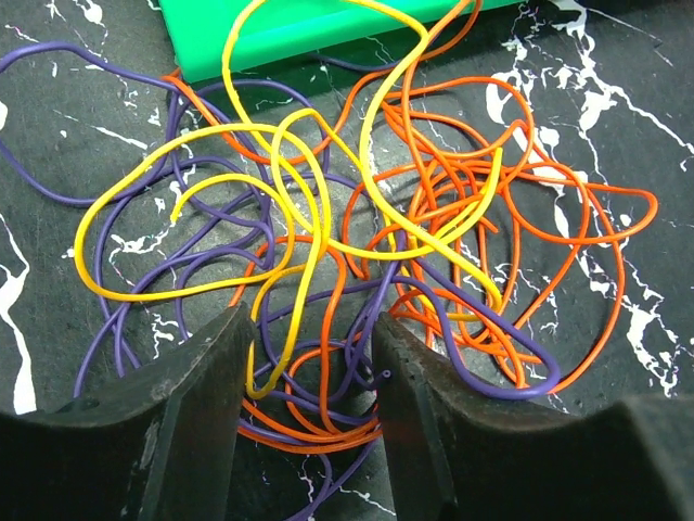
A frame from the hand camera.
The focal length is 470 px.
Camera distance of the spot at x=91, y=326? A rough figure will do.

14 cm.

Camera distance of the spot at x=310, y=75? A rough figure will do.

17 cm.

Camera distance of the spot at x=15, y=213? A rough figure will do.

14 cm.

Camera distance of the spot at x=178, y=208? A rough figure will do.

15 cm.

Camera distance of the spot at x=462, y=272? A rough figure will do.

17 cm.

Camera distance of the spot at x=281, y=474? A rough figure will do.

15 cm.

